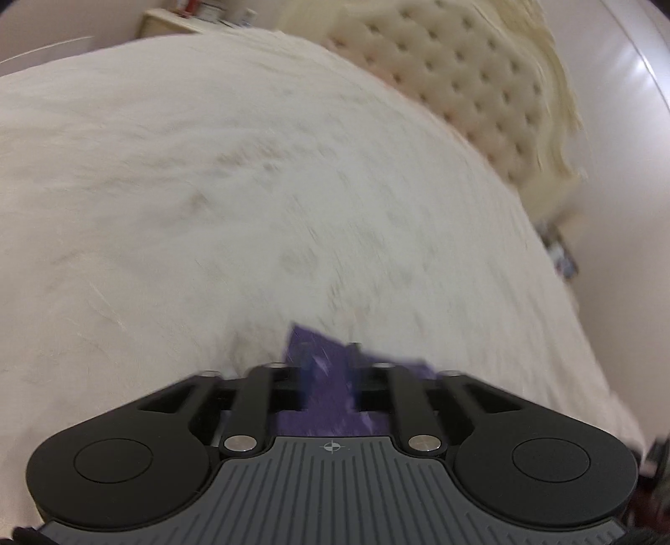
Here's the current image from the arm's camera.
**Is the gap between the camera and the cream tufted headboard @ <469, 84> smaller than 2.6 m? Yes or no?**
yes

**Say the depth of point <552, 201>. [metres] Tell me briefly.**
In this image, the depth of point <552, 201> is roughly 1.421 m.

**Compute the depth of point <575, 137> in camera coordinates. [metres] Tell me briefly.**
Looking through the camera, point <575, 137> is about 1.187 m away.

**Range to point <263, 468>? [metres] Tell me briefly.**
Looking through the camera, point <263, 468> is about 0.057 m away.

